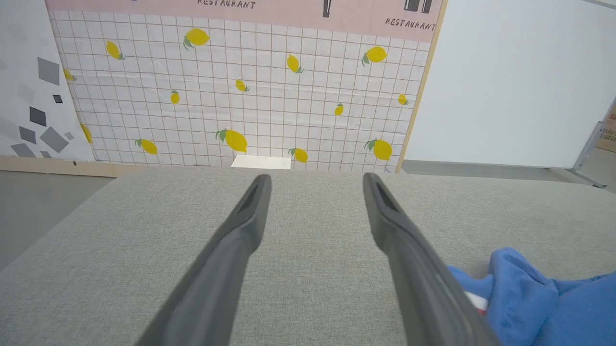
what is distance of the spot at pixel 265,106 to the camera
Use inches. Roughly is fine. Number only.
33

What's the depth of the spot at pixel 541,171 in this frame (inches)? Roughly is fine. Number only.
49

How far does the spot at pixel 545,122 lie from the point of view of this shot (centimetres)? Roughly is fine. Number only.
110

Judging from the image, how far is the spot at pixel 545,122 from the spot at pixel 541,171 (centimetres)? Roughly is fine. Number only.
31

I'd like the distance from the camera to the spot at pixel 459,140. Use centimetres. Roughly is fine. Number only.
112

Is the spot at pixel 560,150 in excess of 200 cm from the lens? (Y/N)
N

